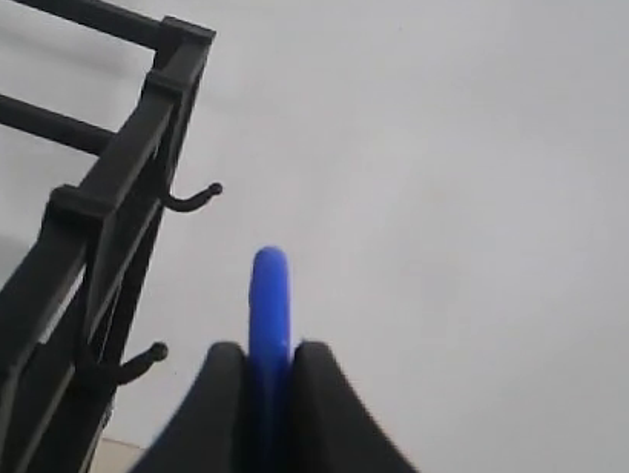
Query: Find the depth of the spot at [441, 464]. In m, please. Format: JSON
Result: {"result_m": 0.631}
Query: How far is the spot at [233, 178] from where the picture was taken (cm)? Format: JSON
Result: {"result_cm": 50.2}
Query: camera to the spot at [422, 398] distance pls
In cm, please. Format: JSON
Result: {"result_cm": 59.5}
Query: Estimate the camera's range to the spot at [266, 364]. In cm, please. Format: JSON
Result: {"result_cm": 10.6}
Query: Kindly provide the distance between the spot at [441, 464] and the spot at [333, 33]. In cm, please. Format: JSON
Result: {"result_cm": 36.7}
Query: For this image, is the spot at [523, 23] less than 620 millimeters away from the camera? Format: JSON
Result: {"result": true}
